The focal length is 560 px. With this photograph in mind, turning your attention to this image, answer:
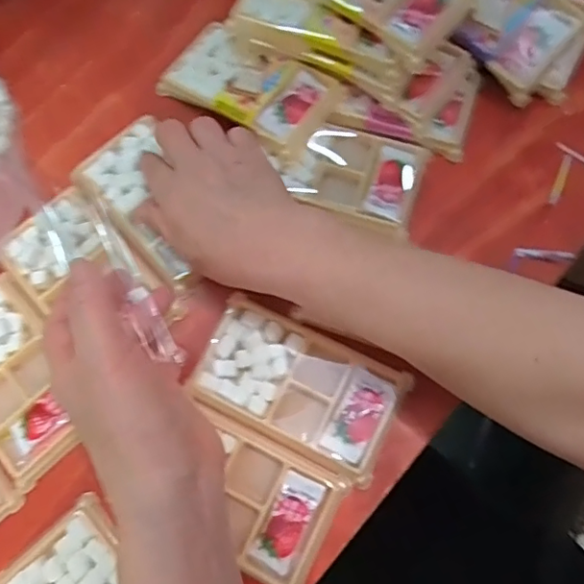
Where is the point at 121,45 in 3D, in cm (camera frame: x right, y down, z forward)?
(-14.8, -21.4, 48.4)

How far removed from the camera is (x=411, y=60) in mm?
384

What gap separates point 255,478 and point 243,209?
0.17 meters

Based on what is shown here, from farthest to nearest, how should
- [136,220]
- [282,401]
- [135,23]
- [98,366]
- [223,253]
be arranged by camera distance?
[135,23] > [136,220] > [282,401] > [223,253] > [98,366]

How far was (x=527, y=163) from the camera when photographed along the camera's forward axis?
42.1cm

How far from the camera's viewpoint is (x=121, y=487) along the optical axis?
24.3 cm

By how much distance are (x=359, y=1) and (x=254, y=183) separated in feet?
0.51

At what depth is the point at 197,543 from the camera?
24.9cm

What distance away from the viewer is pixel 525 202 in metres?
0.41

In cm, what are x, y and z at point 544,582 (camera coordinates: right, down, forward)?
(19.3, 22.3, 42.7)

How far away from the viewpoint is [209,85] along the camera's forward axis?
1.418 ft

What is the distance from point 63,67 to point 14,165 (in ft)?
0.34

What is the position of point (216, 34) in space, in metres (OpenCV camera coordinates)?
(-0.061, -0.209, 0.451)

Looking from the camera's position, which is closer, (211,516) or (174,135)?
(211,516)

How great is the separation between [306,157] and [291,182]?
2.3 centimetres

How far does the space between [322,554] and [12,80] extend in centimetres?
44.5

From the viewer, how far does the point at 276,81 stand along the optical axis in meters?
0.42

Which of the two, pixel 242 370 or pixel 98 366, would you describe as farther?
pixel 242 370

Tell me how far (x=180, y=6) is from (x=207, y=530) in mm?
430

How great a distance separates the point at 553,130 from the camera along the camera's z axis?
429 mm

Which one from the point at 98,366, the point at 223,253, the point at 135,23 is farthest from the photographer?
the point at 135,23

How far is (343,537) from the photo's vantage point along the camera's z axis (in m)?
0.35
